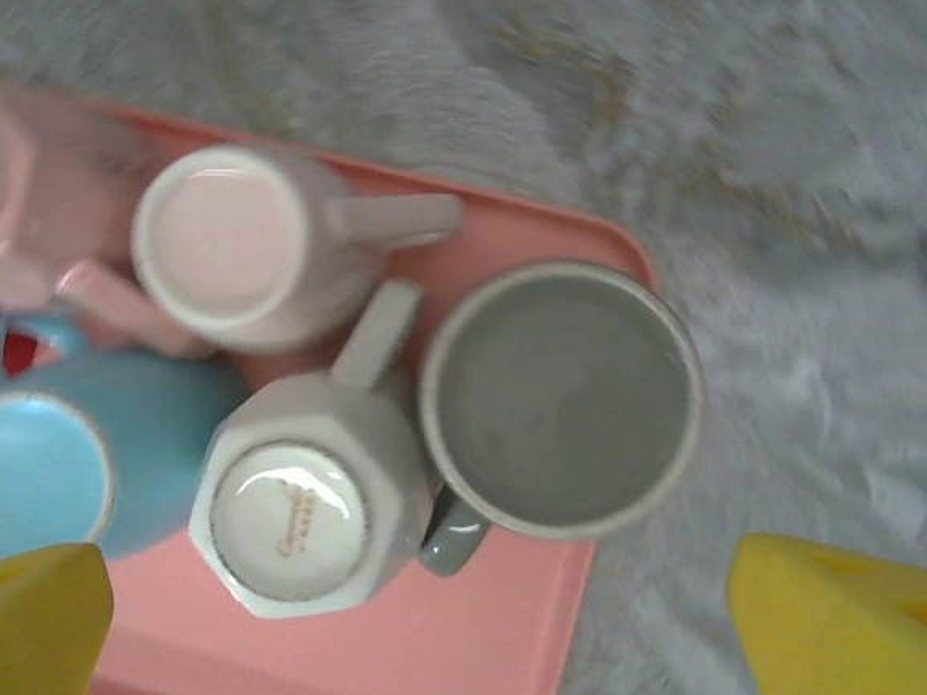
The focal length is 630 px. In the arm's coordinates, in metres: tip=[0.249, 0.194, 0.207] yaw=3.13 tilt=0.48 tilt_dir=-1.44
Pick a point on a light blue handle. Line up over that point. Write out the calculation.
Light blue handle: at (50, 329)
Where the gripper would land: (439, 471)
Error right in the image: about -0.169 m
Error up in the image: about 0.043 m
Image right, in the arm's axes = (cos(yaw), sin(yaw)) = (cos(3.13), sin(3.13)) = (-1.000, 0.012)
Image up, in the arm's axes = (-sin(yaw), cos(yaw)) = (-0.012, -1.000)
Move = error right * image right + error up * image up = -0.169 * (-1.000, 0.012) + 0.043 * (-0.012, -1.000) = (0.168, -0.045) m
New position = tip + move = (0.249, 0.194) + (0.168, -0.045) = (0.417, 0.149) m
Distance to move = sqrt(0.168^2 + (-0.045)^2) = 0.174 m
Already lined up (within 0.02 m)? 0.174 >= 0.02, so no
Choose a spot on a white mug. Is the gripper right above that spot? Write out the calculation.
White mug: at (258, 249)
Where the gripper would land: (439, 471)
Error right in the image: about -0.052 m
Error up in the image: about 0.062 m
Image right, in the arm's axes = (cos(yaw), sin(yaw)) = (cos(3.13), sin(3.13)) = (-1.000, 0.012)
Image up, in the arm's axes = (-sin(yaw), cos(yaw)) = (-0.012, -1.000)
Move = error right * image right + error up * image up = -0.052 * (-1.000, 0.012) + 0.062 * (-0.012, -1.000) = (0.051, -0.063) m
New position = tip + move = (0.249, 0.194) + (0.051, -0.063) = (0.300, 0.131) m
Distance to move = sqrt(0.051^2 + (-0.063)^2) = 0.081 m
Lined up (within 0.02 m)? 0.081 >= 0.02, so no
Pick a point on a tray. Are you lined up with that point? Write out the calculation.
Tray: at (473, 644)
Where the gripper would land: (439, 471)
Error right in the image: about 0.010 m
Error up in the image: about -0.100 m
Image right, in the arm's axes = (cos(yaw), sin(yaw)) = (cos(3.13), sin(3.13)) = (-1.000, 0.012)
Image up, in the arm's axes = (-sin(yaw), cos(yaw)) = (-0.012, -1.000)
Move = error right * image right + error up * image up = 0.010 * (-1.000, 0.012) + (-0.100) * (-0.012, -1.000) = (-0.009, 0.100) m
New position = tip + move = (0.249, 0.194) + (-0.009, 0.100) = (0.240, 0.294) m
Distance to move = sqrt((-0.009)^2 + 0.100^2) = 0.100 m
Lined up (within 0.02 m)? 0.100 >= 0.02, so no
